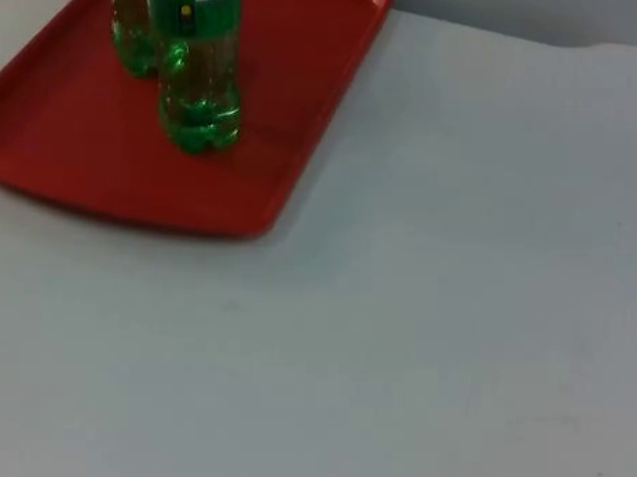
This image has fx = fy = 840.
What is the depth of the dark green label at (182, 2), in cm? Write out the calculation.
Physical span ≈ 5.6 cm
Opposite edges: (149, 2), (238, 2)
Span in pixels = 238 - 149 = 89 px
Depth = focal length × physical span / span in pixels = 840 × 5.6 / 89 = 52.9 cm
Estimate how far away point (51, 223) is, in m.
0.569
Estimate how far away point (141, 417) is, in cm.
46.4
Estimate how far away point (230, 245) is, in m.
0.550
